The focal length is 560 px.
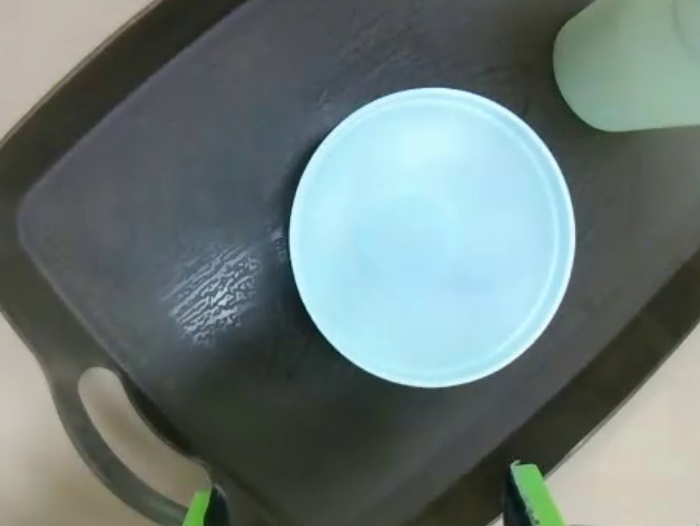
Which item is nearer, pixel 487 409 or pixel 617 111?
pixel 617 111

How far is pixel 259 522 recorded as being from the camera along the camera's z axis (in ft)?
0.825

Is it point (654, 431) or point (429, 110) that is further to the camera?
point (654, 431)

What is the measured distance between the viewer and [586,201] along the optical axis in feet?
0.864

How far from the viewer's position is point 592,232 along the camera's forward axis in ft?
0.868

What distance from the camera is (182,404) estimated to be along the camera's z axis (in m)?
0.245

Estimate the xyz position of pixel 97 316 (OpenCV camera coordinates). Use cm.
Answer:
(-11.4, 2.4, 23.4)

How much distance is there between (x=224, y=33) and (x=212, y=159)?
0.060m

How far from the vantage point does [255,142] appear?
24.4 cm

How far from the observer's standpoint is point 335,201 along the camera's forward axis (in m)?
0.212

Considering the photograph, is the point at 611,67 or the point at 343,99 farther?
the point at 343,99

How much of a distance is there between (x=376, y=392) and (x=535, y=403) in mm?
82

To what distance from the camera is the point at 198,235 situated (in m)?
0.242

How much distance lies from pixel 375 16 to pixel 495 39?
0.199ft

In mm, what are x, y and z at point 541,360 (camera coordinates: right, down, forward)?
(96, 48, 266)

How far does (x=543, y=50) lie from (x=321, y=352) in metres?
0.187

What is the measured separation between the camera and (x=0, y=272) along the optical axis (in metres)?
0.220

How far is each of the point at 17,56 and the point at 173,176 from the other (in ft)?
0.323

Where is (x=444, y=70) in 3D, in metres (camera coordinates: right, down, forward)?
(0.046, -0.093, 0.257)

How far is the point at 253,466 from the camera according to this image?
25.3 centimetres

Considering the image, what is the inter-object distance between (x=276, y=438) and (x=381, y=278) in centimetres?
9.7
